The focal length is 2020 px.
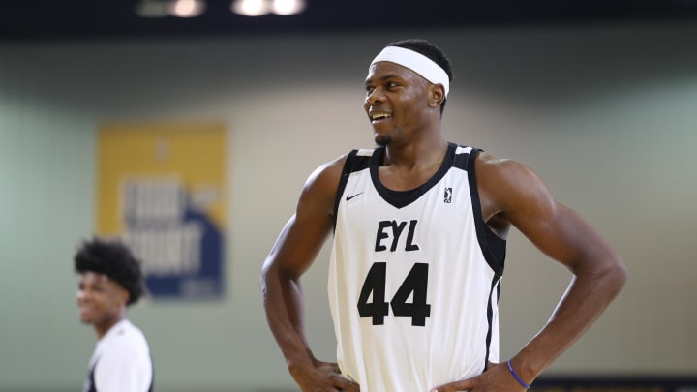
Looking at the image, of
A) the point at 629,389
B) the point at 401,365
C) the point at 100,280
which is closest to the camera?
the point at 401,365

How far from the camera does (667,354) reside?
49.9 ft

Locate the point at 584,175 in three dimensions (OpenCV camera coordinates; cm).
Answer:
(183, -16, 1564)

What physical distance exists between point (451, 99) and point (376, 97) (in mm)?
10538

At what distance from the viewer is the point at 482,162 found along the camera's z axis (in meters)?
5.58

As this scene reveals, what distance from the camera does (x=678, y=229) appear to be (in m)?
15.4

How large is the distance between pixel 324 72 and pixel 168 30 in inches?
53.0

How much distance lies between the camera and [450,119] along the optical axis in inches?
632

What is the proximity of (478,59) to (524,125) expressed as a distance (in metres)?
0.71

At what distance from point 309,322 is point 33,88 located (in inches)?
130

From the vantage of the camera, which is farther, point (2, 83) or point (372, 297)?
point (2, 83)

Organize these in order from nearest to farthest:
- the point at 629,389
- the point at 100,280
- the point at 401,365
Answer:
the point at 401,365
the point at 100,280
the point at 629,389

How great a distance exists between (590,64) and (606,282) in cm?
1074

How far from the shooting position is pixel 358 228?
552 centimetres

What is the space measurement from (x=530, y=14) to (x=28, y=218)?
15.2 ft

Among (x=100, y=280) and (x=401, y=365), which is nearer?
(x=401, y=365)

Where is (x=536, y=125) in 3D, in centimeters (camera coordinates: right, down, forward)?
(148, -55, 1582)

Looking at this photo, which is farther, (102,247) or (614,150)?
(614,150)

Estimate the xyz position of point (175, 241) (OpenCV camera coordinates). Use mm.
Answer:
(-1405, 370, 16391)

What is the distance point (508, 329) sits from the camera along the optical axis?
15.4 m

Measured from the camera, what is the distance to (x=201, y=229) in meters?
16.4

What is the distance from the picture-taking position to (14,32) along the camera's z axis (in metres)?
16.8

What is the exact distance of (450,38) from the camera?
53.2ft
